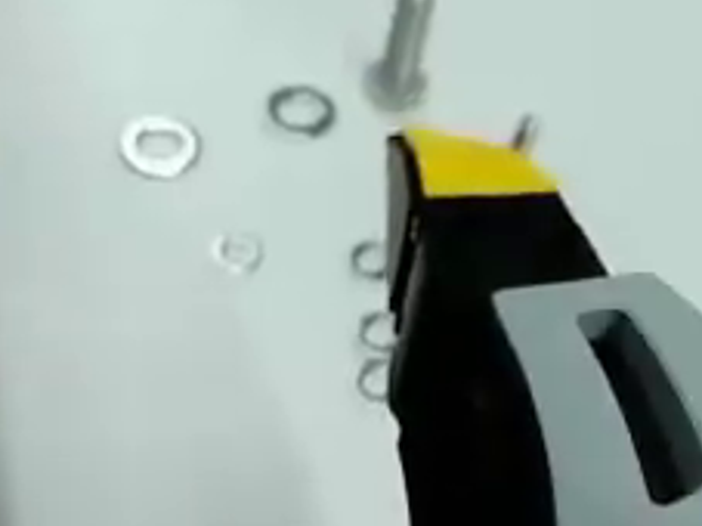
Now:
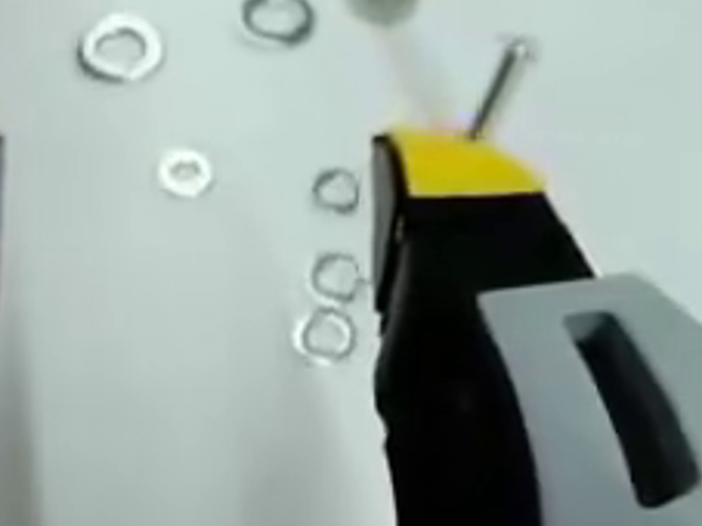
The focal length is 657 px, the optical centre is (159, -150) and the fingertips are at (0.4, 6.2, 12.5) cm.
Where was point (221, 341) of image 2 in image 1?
[282, 395]
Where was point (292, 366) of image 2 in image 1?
[350, 411]
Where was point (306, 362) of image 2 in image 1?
[364, 406]
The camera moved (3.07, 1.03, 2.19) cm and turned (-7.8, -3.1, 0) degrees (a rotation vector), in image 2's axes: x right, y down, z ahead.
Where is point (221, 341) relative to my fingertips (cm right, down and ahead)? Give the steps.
In image 1: (282, 395)
Lens distortion: too large to triangulate
Depth by eye: about 15.0 cm
Right of the camera: about 1.8 cm
Down from the camera: about 14.2 cm
From the fingertips = (right, down, depth) - fingertips = (1.8, 14.2, 15.0) - (0.4, 6.2, 12.5) = (1.4, 8.0, 2.5) cm
Is that point where the fingertips would close? no
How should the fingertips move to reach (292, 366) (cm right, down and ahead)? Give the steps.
In image 1: (350, 411)
Lens distortion: too large to triangulate
Depth by eye: about 14.1 cm
Right of the camera: about 3.8 cm
Down from the camera: about 14.7 cm
From the fingertips = (right, down, depth) - fingertips = (3.8, 14.7, 14.1) - (0.4, 6.2, 12.5) = (3.4, 8.5, 1.6) cm
Is that point where the fingertips would close? no
